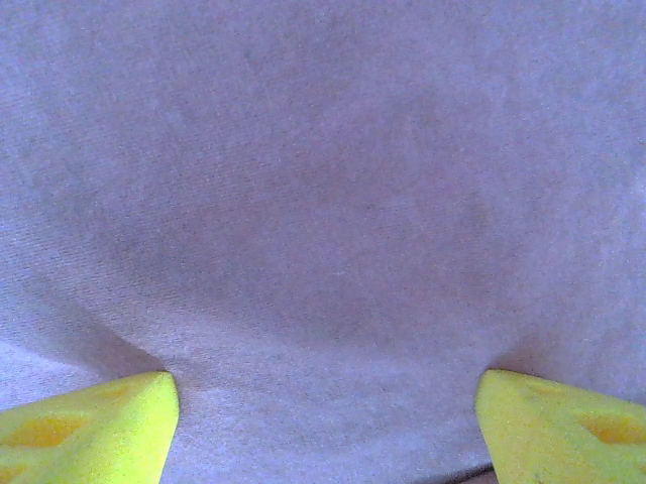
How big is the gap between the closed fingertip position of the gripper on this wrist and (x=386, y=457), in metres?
0.026

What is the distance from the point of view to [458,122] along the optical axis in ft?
0.216

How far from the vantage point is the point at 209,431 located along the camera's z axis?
9.7 centimetres

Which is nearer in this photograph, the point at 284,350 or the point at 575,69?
the point at 575,69

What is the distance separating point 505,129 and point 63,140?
0.076m

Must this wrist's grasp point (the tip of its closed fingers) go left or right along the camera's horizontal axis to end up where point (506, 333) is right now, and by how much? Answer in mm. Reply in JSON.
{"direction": "right", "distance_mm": 38}

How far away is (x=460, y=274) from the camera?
0.255 feet

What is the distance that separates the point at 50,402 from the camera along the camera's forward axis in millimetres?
74

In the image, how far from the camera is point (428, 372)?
88 mm

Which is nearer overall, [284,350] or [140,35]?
[140,35]

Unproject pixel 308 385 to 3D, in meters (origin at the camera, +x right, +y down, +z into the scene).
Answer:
(-0.004, 0.034, 0.090)

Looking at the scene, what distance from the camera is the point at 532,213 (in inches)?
2.84

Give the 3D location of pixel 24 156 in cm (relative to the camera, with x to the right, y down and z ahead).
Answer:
(-5.4, -1.5, 6.9)

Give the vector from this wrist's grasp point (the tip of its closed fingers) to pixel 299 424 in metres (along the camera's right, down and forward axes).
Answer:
(-0.007, 0.010, 0.002)

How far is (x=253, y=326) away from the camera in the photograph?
0.083m

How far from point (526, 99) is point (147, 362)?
9.2 centimetres

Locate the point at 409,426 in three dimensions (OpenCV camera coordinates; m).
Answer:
(0.020, 0.045, 0.095)

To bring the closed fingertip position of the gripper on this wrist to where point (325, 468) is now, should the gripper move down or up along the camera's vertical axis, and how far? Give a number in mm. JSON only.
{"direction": "down", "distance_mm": 25}

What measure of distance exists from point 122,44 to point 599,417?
0.103 metres

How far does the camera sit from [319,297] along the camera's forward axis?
0.080m

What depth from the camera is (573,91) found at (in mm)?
63

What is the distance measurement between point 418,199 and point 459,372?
0.043m

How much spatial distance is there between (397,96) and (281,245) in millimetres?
34

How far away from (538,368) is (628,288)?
0.025 meters
